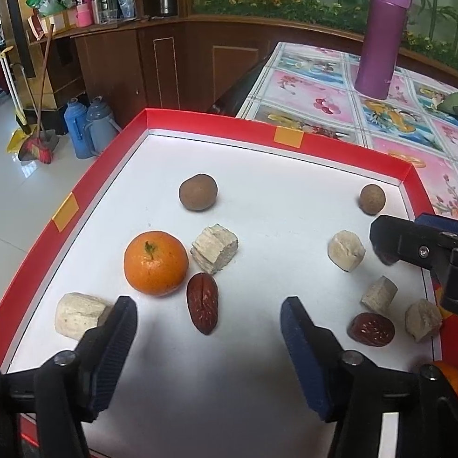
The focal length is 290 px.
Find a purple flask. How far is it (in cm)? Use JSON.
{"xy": [379, 31], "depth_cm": 31.0}
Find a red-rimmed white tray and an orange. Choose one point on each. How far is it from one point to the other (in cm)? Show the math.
Red-rimmed white tray: at (208, 423), depth ≈ 11.3 cm
Orange: at (156, 261), depth ≈ 13.9 cm
Difference in the image plane ≈ 8.0 cm
Depth difference = 13.9 - 11.3 = 2.6 cm
Distance = √(difference in the image plane² + depth difference²) = √(8.0² + 2.6²) = 8.4 cm
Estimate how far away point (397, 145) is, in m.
0.291
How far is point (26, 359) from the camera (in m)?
0.126
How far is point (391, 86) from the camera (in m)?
0.435
